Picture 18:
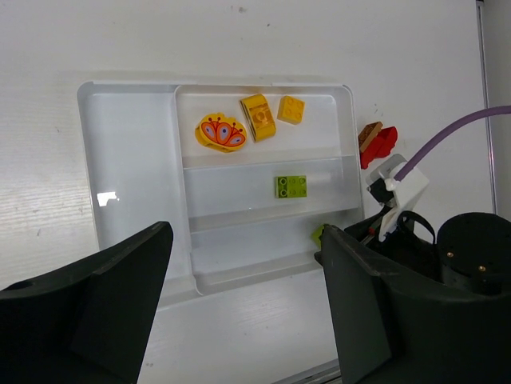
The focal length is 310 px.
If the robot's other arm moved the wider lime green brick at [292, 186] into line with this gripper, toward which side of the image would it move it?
Left
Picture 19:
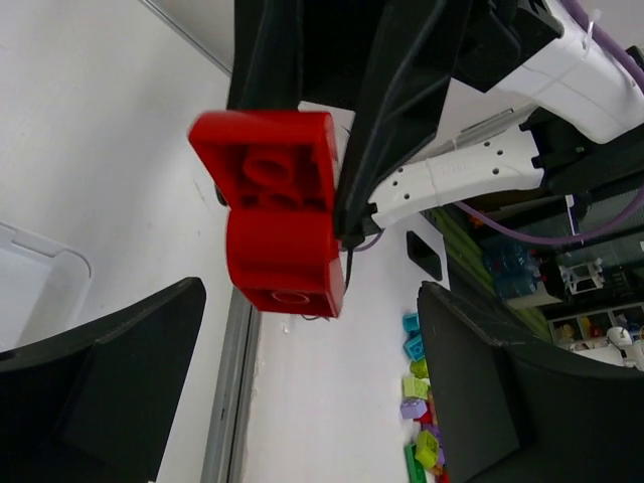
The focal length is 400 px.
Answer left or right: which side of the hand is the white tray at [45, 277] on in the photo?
Left
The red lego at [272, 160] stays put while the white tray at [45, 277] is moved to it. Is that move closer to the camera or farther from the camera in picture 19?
Closer
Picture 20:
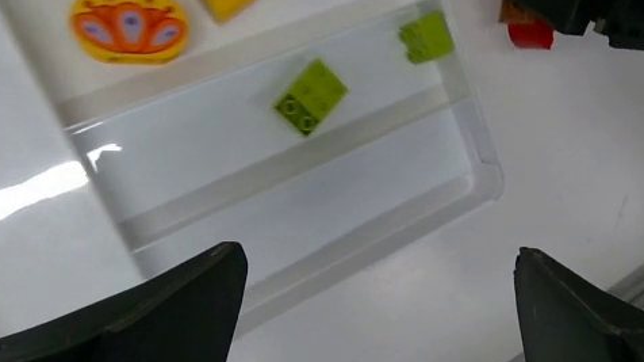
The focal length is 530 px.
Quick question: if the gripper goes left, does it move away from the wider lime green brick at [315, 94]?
No
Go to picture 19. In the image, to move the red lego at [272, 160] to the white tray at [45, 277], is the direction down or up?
Down
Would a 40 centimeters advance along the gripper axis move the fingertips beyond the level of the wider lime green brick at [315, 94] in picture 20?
Yes
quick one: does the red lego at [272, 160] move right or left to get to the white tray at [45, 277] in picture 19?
Left
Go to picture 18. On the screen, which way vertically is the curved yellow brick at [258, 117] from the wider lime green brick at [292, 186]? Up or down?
Up
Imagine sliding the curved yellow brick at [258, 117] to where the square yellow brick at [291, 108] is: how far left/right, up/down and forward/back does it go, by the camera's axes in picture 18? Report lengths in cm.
4.7 centimeters to the right; 1.6 centimeters up; 1.5 centimeters forward
